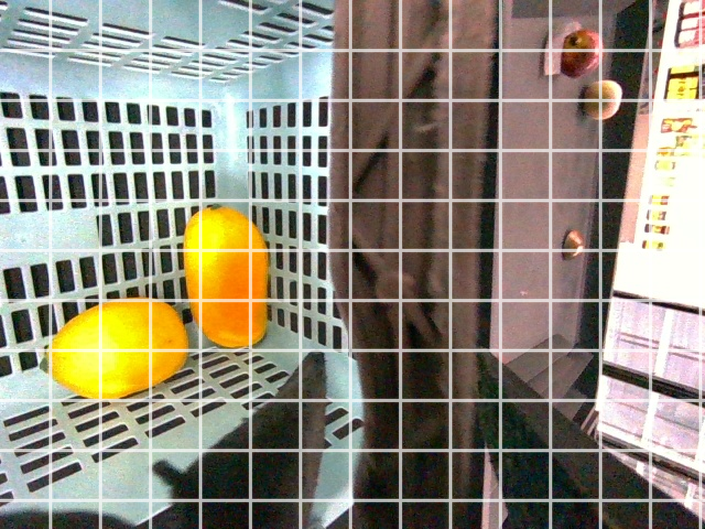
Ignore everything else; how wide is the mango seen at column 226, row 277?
My estimate is 6.0 centimeters.
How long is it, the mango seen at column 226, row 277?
It measures roughly 10.9 centimeters.
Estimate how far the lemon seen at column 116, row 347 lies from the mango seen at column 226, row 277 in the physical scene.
It comes to 8.4 centimeters.
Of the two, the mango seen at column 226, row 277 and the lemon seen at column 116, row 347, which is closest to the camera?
The lemon is in front.
